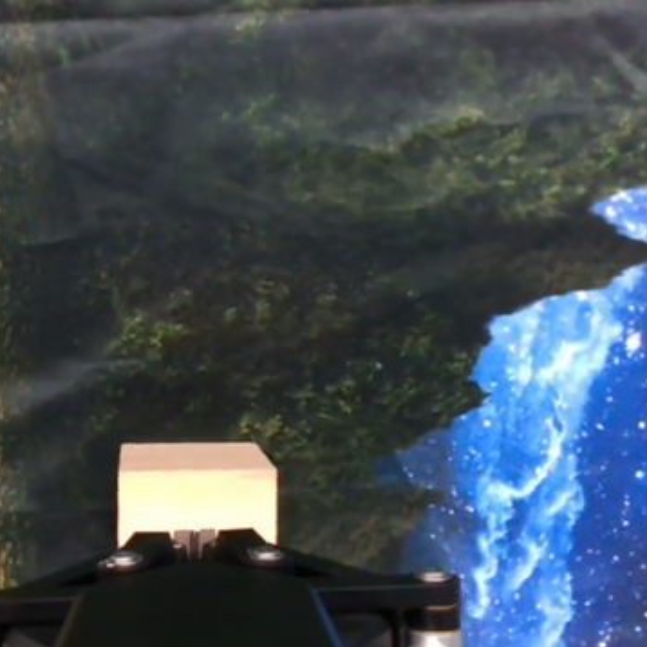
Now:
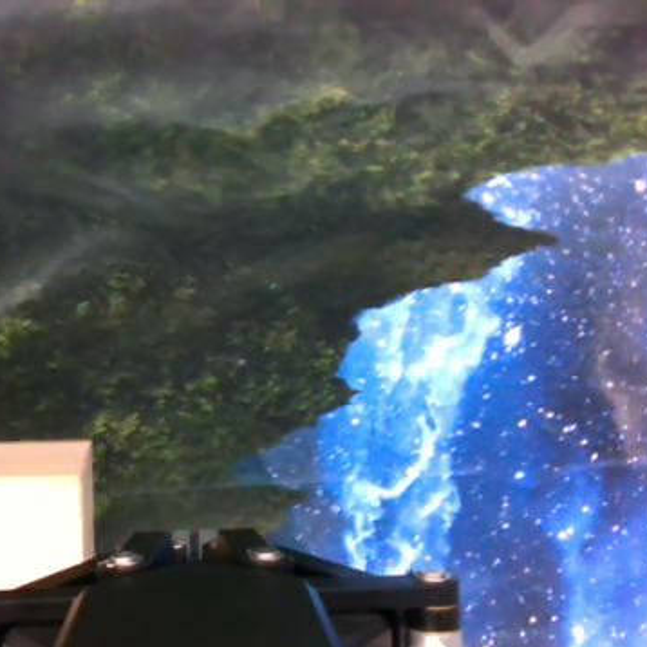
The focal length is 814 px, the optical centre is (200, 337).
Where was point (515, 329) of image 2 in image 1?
[636, 335]
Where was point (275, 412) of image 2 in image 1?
[410, 414]
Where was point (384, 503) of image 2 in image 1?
[515, 503]
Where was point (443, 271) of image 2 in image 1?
[571, 280]
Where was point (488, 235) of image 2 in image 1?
[611, 247]
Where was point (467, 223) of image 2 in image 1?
[592, 235]
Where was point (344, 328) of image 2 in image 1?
[477, 333]
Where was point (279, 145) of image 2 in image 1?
[418, 161]
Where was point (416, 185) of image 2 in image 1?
[545, 199]
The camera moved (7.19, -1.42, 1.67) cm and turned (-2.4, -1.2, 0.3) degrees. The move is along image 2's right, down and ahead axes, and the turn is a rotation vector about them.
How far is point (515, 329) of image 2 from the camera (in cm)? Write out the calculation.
Same point in image 1: (636, 335)
Lens distortion: small
With the camera's turn undone = (636, 335) rotated by (2.4, 1.2, -0.3) degrees = (659, 298)
Shift in x = 659 - 515 = 144 px
Pixels from centre = 659 - 200 = 459 px
Depth = (focal length * move right - pixels from centre * move ahead) / shift = (814 * 7.19 - 459 * 1.67) / 144 = (5852.66 - 766.53) / 144 = 5086.13 / 144 = 35.3 cm
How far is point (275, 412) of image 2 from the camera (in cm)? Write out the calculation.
Same point in image 1: (410, 414)
Lens distortion: small
With the camera's turn undone = (410, 414) rotated by (2.4, 1.2, -0.3) degrees = (428, 379)
Shift in x = 428 - 275 = 153 px
Pixels from centre = 428 - 200 = 228 px
Depth = (focal length * move right - pixels from centre * move ahead) / shift = (814 * 7.19 - 228 * 1.67) / 153 = (5852.66 - 380.76) / 153 = 5471.9 / 153 = 35.8 cm
